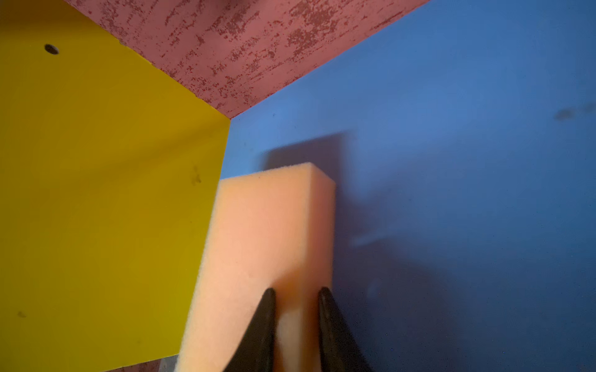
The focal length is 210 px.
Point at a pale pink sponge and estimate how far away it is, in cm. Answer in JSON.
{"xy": [270, 239], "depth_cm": 9.8}
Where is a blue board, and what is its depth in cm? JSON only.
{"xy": [445, 120], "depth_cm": 9.9}
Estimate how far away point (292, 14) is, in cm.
25.1
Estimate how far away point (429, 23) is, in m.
0.12
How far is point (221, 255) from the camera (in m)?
0.11
